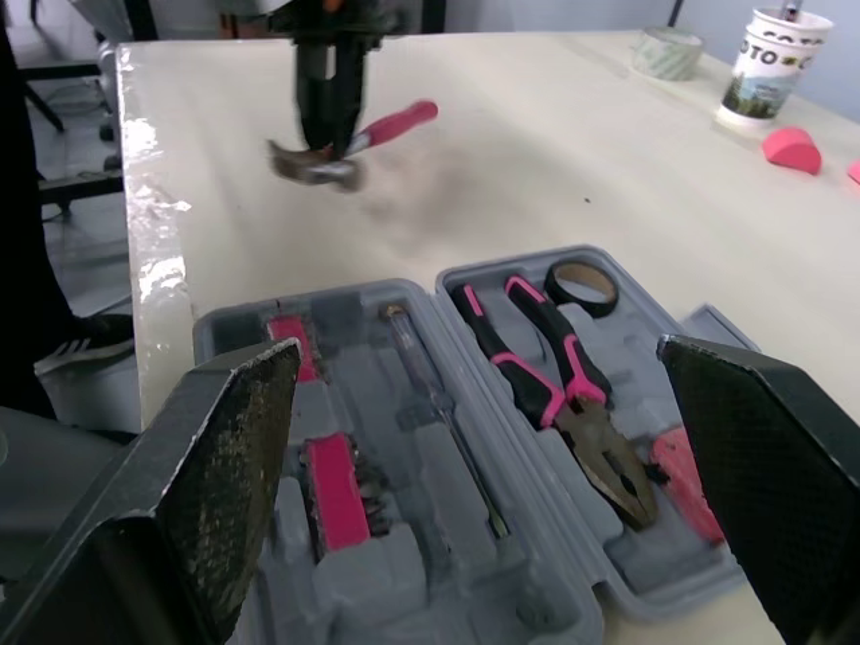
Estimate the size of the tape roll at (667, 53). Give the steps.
Physical span ≈ 7.6 cm
Endpoints: (639, 44), (697, 63)
Span in the image = sqrt((697 - 639)^2 + (63 - 44)^2) = 61 px
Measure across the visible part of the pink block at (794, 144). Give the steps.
Physical span ≈ 3.5 cm
Endpoints: (789, 166), (799, 129)
Span in the image = sqrt((799 - 789)^2 + (166 - 129)^2) = 38 px
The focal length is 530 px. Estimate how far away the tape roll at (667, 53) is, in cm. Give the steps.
Distance = focal length * physical span / span in the image = 530 * 7.6 / 61 = 66.0 cm
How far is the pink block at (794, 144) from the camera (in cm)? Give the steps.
Distance = focal length * physical span / span in the image = 530 * 3.5 / 38 = 48.8 cm
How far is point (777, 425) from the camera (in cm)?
6.8
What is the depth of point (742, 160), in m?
0.538
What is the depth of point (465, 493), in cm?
21.5
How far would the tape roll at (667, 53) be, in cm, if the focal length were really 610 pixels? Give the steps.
Distance = focal length * physical span / span in the image = 610 * 7.6 / 61 = 76.0 cm
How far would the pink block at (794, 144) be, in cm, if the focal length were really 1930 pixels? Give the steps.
Distance = focal length * physical span / span in the image = 1930 * 3.5 / 38 = 177.8 cm
